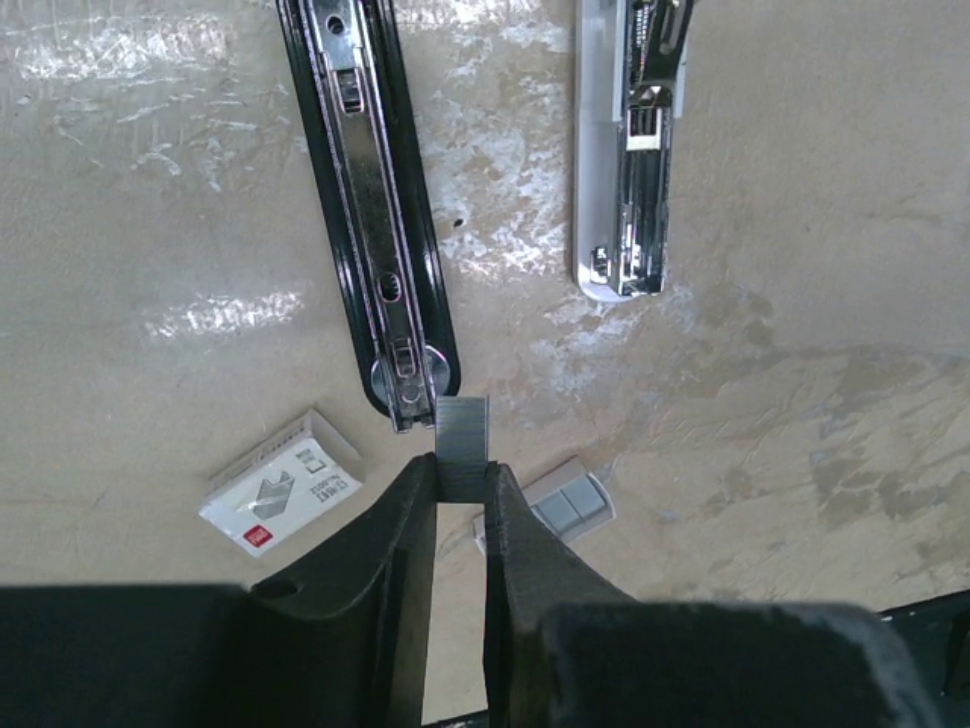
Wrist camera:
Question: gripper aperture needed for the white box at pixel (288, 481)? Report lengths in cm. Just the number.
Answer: 3.5

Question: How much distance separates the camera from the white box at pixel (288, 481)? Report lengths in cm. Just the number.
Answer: 21.7

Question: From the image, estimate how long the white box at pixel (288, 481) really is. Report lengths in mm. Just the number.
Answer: 56

